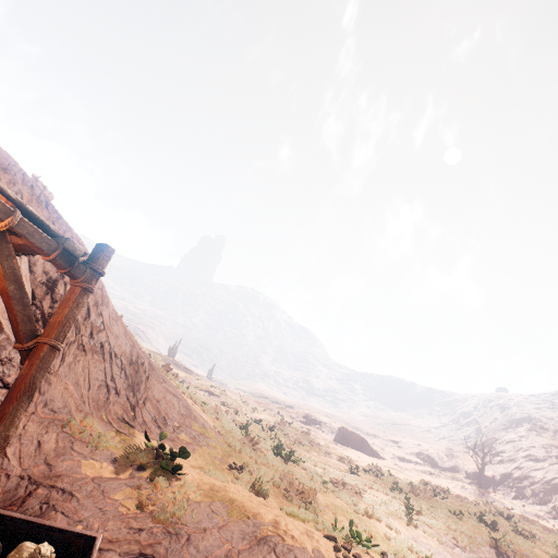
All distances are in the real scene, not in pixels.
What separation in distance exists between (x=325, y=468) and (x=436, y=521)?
7.30 m

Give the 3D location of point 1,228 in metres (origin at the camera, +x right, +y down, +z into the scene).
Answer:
(-3.25, -0.58, 4.31)

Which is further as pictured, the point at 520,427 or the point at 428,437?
the point at 428,437

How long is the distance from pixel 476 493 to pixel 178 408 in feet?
134

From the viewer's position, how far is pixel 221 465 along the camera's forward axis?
907 cm

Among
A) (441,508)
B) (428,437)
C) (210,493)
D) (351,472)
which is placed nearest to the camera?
(210,493)

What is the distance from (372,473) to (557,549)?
36.9ft

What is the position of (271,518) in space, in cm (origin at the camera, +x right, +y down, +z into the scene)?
(-10, 412, 588)

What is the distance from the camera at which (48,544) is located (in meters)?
3.85

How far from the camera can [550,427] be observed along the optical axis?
57363mm

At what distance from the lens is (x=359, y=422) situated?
244 feet

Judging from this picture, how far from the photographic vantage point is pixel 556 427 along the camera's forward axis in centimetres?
5725

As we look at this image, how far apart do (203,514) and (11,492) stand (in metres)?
2.79

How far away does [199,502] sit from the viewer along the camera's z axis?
19.5 ft

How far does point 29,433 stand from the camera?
6076 millimetres

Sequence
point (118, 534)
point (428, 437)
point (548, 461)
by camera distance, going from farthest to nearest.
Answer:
point (428, 437) > point (548, 461) > point (118, 534)

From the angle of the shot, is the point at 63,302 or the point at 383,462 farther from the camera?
the point at 383,462

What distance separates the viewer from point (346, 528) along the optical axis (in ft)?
27.6

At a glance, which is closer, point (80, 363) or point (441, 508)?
point (80, 363)

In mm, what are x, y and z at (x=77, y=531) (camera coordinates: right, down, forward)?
(-2345, 2973, 4144)

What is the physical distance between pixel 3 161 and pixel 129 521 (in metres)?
8.76

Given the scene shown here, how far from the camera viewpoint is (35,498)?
17.2ft

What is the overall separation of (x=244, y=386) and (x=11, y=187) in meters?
71.1
